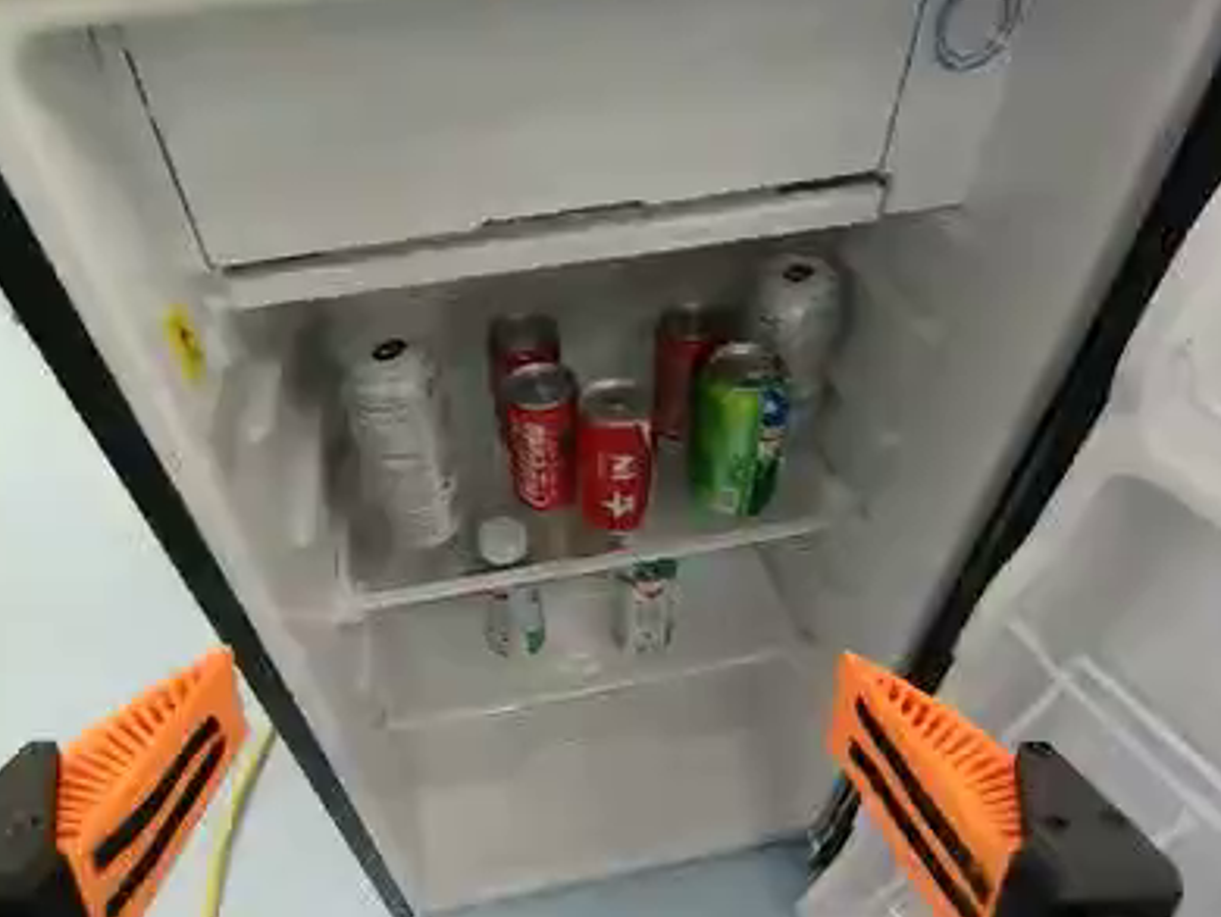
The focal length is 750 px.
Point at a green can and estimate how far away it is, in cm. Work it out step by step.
Location: (740, 386)
Opposite edges: (730, 516), (748, 341)
Size in pixels = √((748 - 730)² + (516 - 341)²) = 176 px
Physical size ≈ 12.5 cm
Distance = focal length · physical size / size in pixels = 750 · 12.5 / 176 = 53.3 cm
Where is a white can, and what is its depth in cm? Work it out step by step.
Location: (392, 386)
Opposite edges: (358, 453), (450, 434)
Size in pixels = √((450 - 358)² + (453 - 434)²) = 94 px
Physical size ≈ 6.2 cm
Distance = focal length · physical size / size in pixels = 750 · 6.2 / 94 = 49.5 cm
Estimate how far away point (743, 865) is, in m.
0.763
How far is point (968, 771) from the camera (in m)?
0.134
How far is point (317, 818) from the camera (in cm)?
81.9
